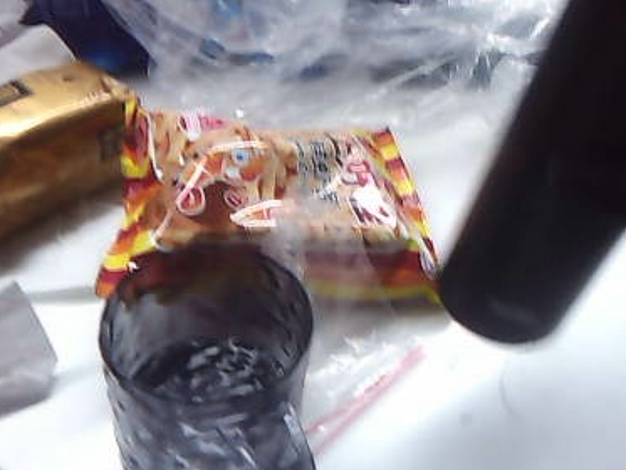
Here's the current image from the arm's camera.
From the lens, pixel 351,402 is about 376 mm away.
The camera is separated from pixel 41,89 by 438 mm.
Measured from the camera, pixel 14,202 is 420 mm away.
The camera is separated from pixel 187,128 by 404 mm.
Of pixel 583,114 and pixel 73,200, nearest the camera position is pixel 583,114.
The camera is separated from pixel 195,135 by 399 mm.
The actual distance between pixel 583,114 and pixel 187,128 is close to 223 mm.
